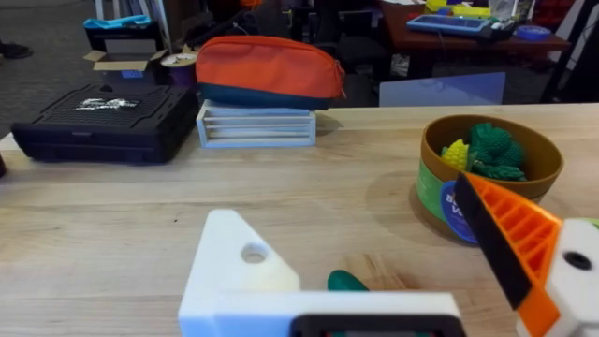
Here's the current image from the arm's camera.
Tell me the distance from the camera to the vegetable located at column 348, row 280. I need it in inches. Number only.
12.1
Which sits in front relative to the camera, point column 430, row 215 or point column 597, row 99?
point column 430, row 215
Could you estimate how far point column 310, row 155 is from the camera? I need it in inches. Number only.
20.4
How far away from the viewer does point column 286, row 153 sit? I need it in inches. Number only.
20.6
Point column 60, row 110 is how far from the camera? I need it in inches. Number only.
20.4
